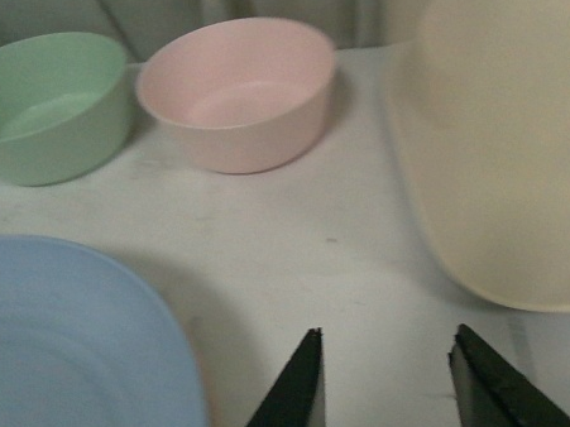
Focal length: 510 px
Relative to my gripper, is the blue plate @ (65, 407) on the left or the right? Left
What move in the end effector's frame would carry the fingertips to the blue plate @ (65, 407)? Left 12.0 centimetres / down 10.5 centimetres / forward 7.0 centimetres
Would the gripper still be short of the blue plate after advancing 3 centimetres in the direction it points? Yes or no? Yes
